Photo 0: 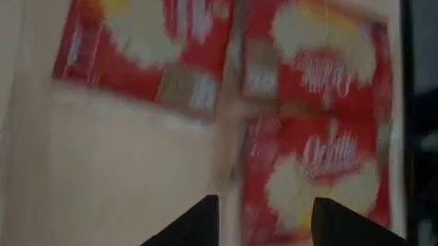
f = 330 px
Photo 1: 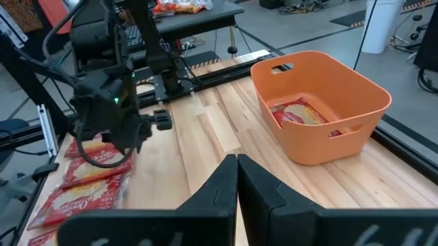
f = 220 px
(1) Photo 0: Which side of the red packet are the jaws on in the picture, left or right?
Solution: left
